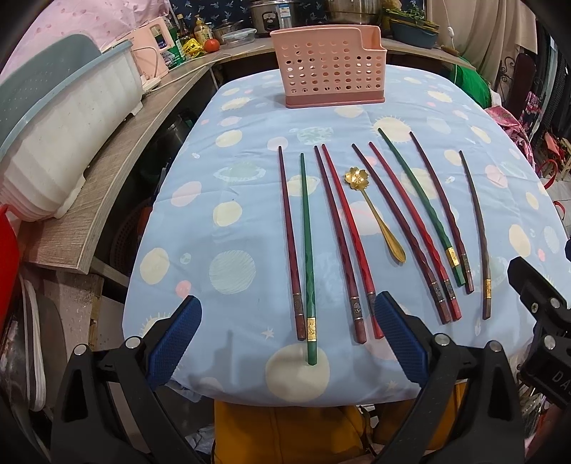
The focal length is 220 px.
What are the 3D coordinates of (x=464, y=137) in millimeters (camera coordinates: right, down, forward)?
(302, -160, 254)

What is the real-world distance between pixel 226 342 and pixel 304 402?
87 mm

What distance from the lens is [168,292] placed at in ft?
0.683

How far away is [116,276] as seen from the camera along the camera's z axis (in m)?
0.264

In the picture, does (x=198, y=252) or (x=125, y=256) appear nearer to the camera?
(x=198, y=252)

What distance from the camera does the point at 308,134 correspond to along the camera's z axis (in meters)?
0.299

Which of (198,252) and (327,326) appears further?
(198,252)

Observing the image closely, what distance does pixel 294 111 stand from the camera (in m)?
0.344

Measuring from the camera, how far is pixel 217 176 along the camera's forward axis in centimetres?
28.5

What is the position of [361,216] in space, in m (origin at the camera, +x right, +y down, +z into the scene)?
(0.078, -0.015, 0.217)

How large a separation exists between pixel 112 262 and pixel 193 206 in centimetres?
45.9

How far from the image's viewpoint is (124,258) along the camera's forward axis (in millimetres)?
503

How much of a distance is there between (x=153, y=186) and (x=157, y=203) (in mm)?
380

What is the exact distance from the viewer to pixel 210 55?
57.8cm

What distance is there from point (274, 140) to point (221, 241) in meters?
0.172

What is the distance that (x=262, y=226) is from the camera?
0.756 feet

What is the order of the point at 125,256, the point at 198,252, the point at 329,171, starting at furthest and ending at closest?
the point at 125,256, the point at 329,171, the point at 198,252

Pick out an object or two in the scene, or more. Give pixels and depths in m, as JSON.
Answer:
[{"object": "pink perforated utensil holder", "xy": [328, 66], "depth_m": 0.278}, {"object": "wooden counter", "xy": [118, 150], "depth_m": 0.280}, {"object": "gold flower-headed spoon", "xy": [375, 211], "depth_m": 0.217}, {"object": "blue tablecloth", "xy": [250, 186], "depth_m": 0.264}]
